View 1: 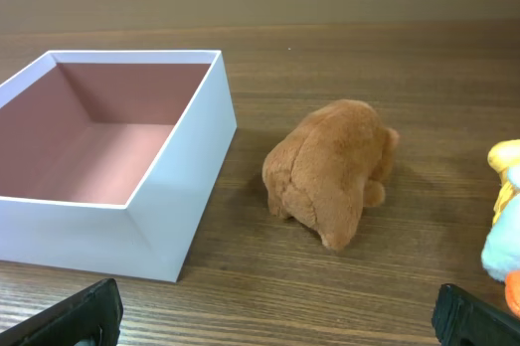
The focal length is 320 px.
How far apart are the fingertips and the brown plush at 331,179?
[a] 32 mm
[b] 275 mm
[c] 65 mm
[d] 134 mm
[d]
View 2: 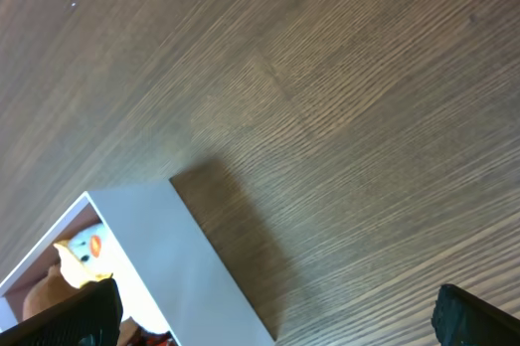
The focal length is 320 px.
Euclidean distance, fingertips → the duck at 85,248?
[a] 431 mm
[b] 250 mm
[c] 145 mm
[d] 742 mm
[b]
